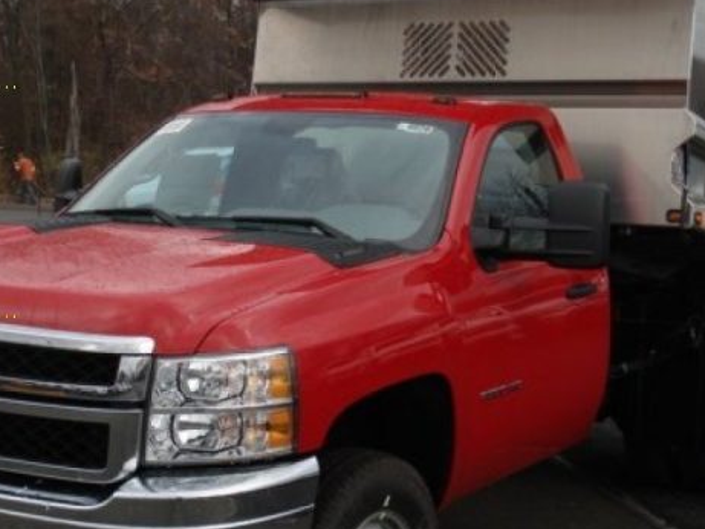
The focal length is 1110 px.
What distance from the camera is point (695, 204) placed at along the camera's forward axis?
18.0ft

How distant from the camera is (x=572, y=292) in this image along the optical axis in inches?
183

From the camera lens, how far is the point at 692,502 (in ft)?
20.0

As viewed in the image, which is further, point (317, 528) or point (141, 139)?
point (141, 139)

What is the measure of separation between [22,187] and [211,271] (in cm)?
3093

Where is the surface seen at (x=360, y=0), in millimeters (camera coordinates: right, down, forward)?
(44, -1544, 6478)

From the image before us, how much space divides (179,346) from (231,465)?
36cm

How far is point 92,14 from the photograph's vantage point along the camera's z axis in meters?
34.2

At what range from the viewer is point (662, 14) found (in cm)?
574

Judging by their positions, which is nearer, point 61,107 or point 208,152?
point 208,152

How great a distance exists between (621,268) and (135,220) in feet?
8.93

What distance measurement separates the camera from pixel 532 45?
6.08m

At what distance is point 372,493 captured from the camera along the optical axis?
3368 mm

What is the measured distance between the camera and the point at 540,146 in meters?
4.91

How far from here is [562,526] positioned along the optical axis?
18.0 ft

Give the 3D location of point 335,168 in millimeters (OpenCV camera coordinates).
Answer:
(-66, -374, 4337)

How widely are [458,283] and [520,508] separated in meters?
2.25

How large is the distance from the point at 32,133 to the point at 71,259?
1431 inches

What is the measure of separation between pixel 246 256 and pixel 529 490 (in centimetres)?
318

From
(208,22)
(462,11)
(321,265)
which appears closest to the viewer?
(321,265)

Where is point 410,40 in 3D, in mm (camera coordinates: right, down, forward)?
(330, -1278, 6328)

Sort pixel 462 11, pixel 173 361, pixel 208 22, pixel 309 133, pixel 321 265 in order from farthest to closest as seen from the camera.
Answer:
pixel 208 22 > pixel 462 11 > pixel 309 133 > pixel 321 265 > pixel 173 361

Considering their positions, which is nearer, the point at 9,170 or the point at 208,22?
the point at 208,22
